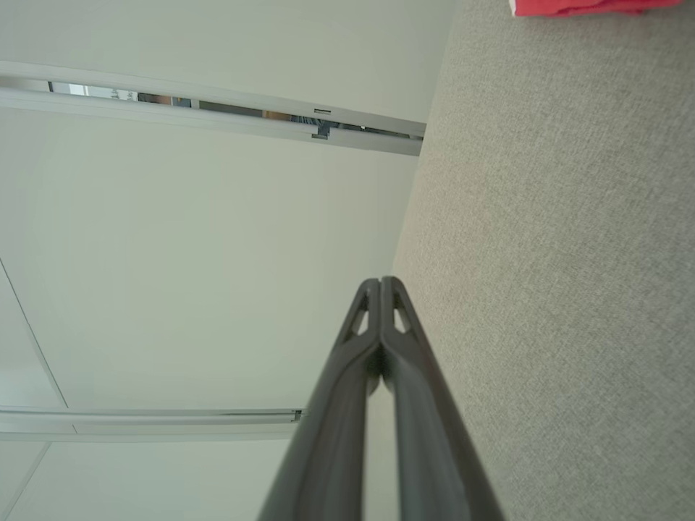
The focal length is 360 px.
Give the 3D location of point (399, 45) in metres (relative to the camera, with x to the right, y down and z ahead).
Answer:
(0.104, -0.431, 0.705)

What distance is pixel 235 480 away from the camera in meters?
1.099

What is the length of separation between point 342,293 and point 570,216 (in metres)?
0.872

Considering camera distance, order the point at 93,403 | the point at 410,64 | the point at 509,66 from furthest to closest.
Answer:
the point at 93,403, the point at 410,64, the point at 509,66

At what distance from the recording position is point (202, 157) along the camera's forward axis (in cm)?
81.3

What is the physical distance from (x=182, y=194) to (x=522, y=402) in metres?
0.851

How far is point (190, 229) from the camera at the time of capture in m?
0.909

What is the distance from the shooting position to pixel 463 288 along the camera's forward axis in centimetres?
28.7

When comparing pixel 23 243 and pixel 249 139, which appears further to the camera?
pixel 23 243

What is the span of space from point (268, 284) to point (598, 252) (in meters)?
0.918

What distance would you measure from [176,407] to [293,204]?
891 mm

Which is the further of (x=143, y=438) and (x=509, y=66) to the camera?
(x=143, y=438)

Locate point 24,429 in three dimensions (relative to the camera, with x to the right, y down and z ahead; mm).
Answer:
(-1113, 583, 1236)

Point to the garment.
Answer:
[587, 6]

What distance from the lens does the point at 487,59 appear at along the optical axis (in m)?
0.279

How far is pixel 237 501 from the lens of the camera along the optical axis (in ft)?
3.413

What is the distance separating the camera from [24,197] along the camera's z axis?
0.844 m

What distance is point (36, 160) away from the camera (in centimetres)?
79.8
